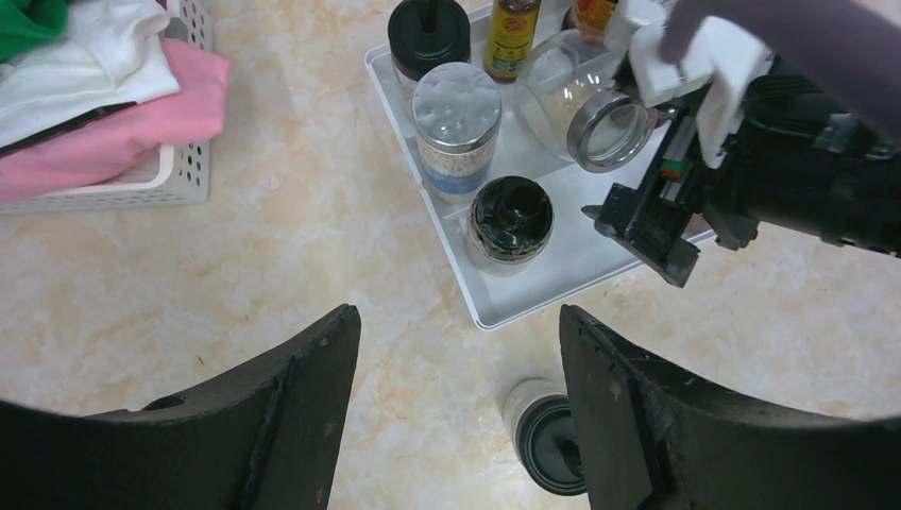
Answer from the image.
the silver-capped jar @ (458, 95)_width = 5.1 cm
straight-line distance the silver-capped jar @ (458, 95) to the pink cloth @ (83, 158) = 27.9 cm
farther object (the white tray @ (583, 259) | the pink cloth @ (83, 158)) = the white tray
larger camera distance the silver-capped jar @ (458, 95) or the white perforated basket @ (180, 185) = the white perforated basket
